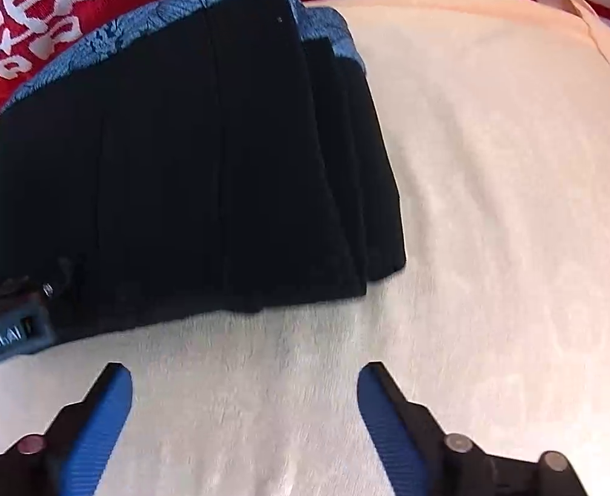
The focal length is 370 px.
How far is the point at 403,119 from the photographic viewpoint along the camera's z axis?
0.682 ft

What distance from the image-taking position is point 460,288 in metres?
0.177

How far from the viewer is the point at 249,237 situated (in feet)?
0.440

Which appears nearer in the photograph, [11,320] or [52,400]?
[11,320]

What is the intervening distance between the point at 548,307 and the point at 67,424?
21.2 centimetres

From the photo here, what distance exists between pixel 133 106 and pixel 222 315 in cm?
12.2

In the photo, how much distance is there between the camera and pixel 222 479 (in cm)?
16.8

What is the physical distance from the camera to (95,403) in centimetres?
8.0

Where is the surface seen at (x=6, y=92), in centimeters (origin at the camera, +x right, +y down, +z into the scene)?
(-31.9, -18.3, 28.7)

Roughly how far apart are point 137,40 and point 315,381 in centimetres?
21.7

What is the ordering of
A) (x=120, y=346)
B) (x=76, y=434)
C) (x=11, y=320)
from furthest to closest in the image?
(x=120, y=346) > (x=11, y=320) > (x=76, y=434)

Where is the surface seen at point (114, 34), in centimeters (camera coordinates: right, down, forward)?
(-11.6, -14.2, 18.9)

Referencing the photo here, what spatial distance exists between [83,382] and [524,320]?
26.2 cm

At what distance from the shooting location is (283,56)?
0.494 ft

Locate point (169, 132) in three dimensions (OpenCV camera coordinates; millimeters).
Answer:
(-61, -54, 158)

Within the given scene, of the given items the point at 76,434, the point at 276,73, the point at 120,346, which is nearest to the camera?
the point at 76,434

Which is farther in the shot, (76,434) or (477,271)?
(477,271)

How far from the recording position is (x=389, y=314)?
0.179 metres

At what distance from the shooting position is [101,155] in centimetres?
16.9

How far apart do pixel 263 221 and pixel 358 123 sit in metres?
0.067

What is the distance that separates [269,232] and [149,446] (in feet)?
0.486

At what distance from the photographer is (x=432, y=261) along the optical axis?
0.601 feet

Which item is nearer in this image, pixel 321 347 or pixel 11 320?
pixel 11 320
